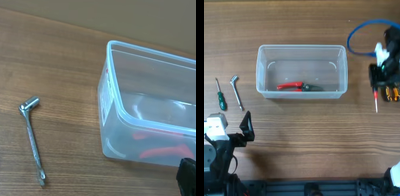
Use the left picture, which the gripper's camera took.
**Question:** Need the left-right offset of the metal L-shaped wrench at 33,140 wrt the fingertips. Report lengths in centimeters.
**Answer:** left by 7.5

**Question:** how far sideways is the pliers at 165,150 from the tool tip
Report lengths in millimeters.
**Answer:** right by 104

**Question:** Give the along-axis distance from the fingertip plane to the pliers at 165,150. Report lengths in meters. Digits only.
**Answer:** 0.130

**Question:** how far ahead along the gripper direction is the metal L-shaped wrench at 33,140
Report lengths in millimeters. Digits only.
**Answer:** 143

